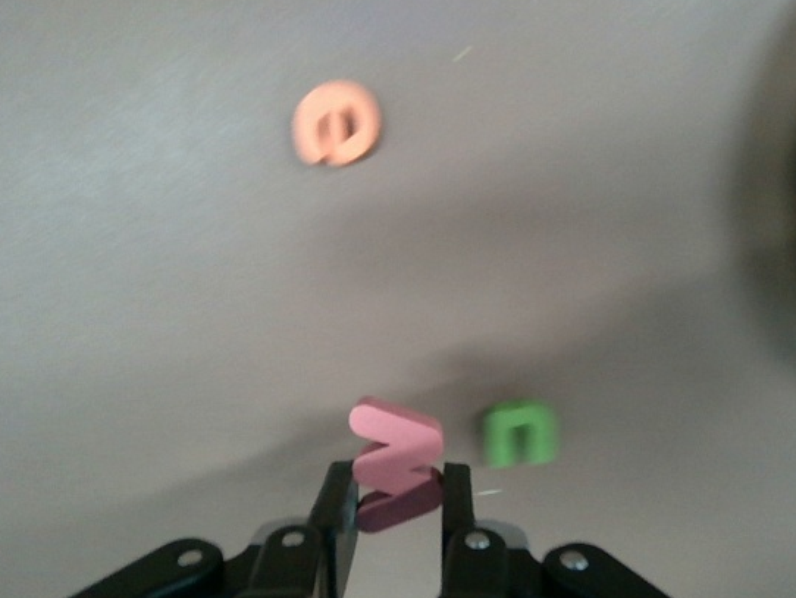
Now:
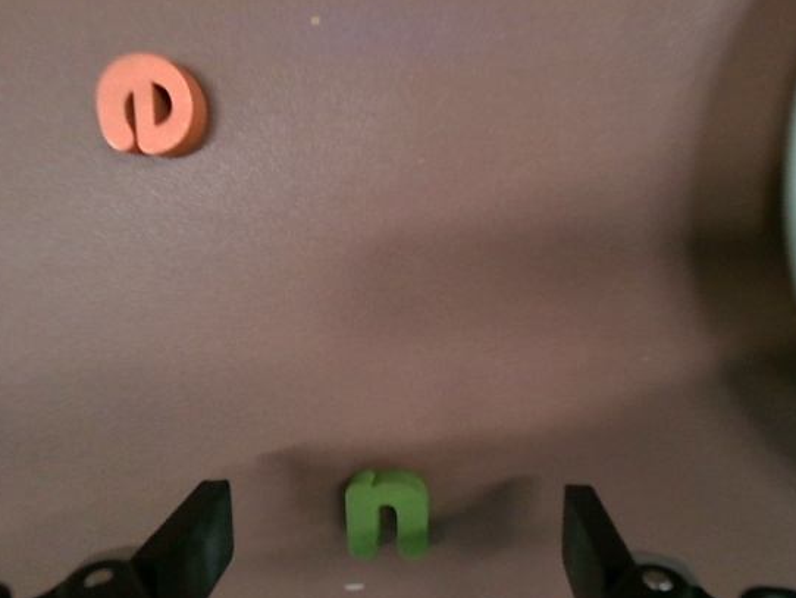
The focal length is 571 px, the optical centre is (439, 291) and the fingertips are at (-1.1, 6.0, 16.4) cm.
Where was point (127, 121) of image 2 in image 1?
[322, 138]
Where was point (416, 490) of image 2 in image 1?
[543, 410]
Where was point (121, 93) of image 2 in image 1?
[319, 116]
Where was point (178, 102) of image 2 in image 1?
[364, 122]
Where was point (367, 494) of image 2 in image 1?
[507, 417]
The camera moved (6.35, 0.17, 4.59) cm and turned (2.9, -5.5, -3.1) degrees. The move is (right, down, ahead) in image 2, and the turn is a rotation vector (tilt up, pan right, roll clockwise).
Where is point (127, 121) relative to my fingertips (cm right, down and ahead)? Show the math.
Match in image 1: (322, 138)
Lens distortion: small
Corrected for the turn = (322, 138) rotated by (-2.9, 5.5, 3.1) degrees = (387, 166)
Parallax in x = 387 - 127 = 260 px
Pixels from centre = 387 - 439 = -52 px
Depth = (focal length * move right - pixels from centre * move ahead) / parallax = (571 * 6.35 - (-52) * 4.59) / 260 = (3625.85 - (-238.68)) / 260 = 3864.53 / 260 = 14.9 cm
Right of the camera ~ -8.3 cm
Down from the camera ~ -4.5 cm
Offset = (right, down, depth) - fingertips = (-8.3, -4.5, 14.9) - (-1.1, 6.0, 16.4) = (-7.2, -10.5, -1.5) cm
Is that point where the fingertips would close? no
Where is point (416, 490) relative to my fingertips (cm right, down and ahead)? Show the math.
Match in image 1: (543, 410)
Lens distortion: small
Corrected for the turn = (543, 410) rotated by (-2.9, 5.5, 3.1) degrees = (595, 451)
Parallax in x = 595 - 416 = 179 px
Pixels from centre = 595 - 439 = 156 px
Depth = (focal length * move right - pixels from centre * move ahead) / parallax = (571 * 6.35 - 156 * 4.59) / 179 = (3625.85 - 716.04) / 179 = 2909.81 / 179 = 16.3 cm
Right of the camera = (x - centre x) * depth / focal length = (416 - 439) * 16.3 / 571 = -0.7 cm
Down from the camera = (y - centre y) * depth / focal length = (490 - 291) * 16.3 / 571 = 5.7 cm
Offset = (right, down, depth) - fingertips = (-0.7, 5.7, 16.3) - (-1.1, 6.0, 16.4) = (0.4, -0.3, -0.1) cm
Is that point where the fingertips would close? yes
